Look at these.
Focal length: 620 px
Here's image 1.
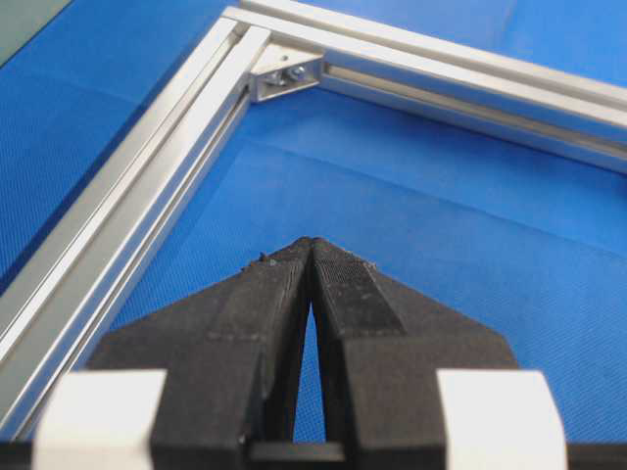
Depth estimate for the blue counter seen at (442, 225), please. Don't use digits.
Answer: twenty-eight centimetres
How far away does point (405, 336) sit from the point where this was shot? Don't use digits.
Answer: eight centimetres
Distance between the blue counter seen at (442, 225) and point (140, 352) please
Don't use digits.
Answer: twenty-two centimetres
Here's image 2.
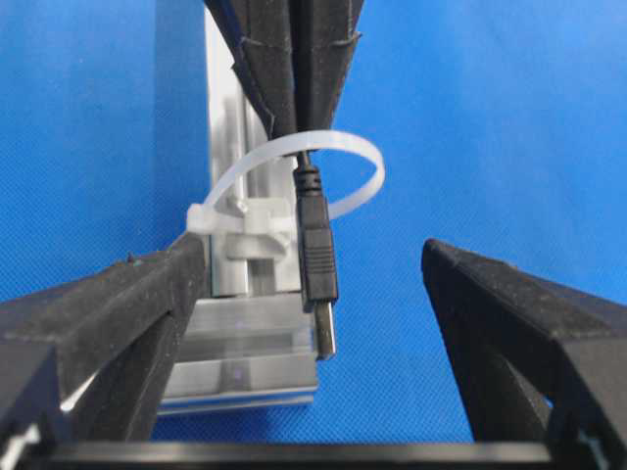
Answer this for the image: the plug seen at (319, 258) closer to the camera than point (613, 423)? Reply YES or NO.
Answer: NO
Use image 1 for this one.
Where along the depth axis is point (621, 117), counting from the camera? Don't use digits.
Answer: twenty-eight centimetres
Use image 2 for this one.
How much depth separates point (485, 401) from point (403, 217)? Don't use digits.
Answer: eleven centimetres
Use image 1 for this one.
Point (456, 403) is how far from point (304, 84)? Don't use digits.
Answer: twenty-seven centimetres
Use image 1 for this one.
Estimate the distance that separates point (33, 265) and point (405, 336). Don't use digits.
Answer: eighteen centimetres
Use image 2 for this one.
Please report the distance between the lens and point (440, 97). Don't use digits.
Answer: twenty-five centimetres
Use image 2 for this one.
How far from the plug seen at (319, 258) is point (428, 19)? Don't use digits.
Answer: seventeen centimetres
